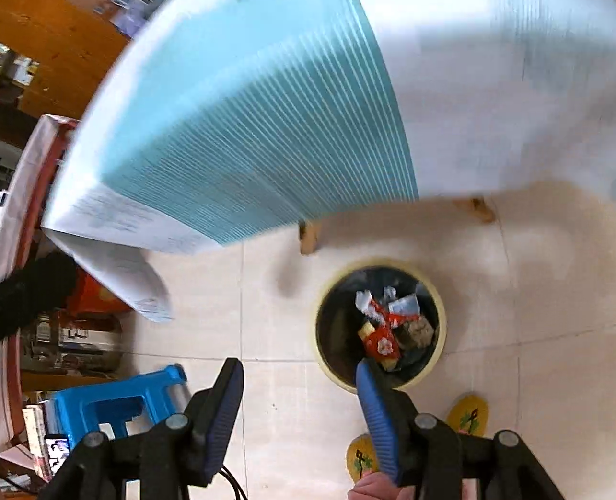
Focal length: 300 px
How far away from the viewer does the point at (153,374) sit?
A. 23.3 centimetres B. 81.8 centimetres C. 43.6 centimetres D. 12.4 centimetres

B.

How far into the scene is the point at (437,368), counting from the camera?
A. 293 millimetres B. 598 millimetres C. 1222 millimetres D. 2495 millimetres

B.

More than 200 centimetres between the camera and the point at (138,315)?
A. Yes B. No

B.

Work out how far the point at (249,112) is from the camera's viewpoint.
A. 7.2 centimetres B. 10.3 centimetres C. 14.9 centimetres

C.

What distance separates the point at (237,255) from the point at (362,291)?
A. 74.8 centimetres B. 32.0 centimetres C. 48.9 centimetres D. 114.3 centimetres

C.

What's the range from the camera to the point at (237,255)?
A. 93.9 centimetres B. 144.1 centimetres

A.

